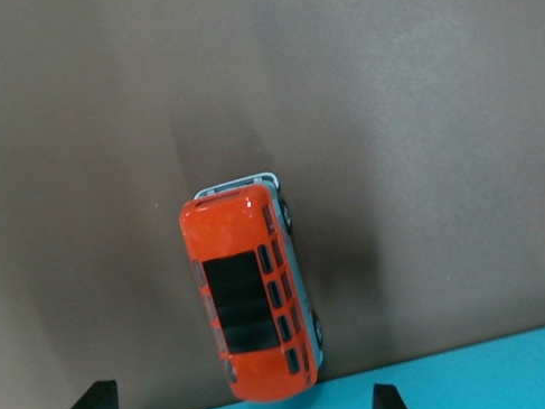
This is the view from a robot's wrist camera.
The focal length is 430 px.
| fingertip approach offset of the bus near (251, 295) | 4.8 centimeters. |
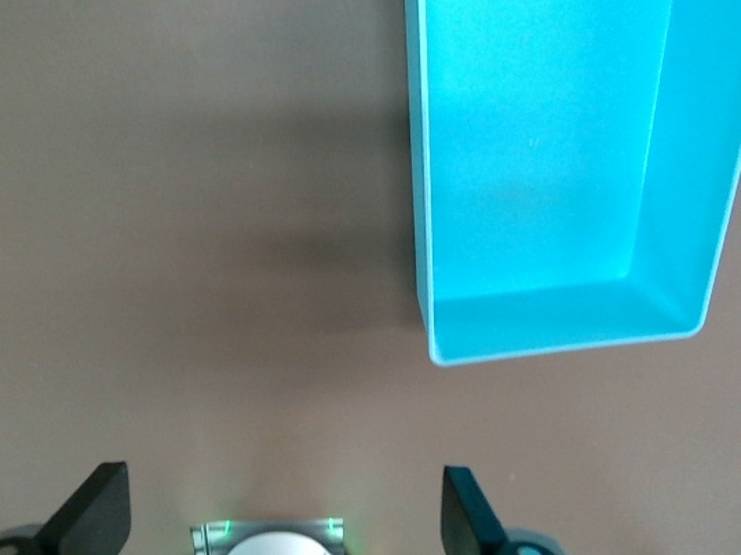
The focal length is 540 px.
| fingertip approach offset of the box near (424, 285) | 29.7 centimeters. |
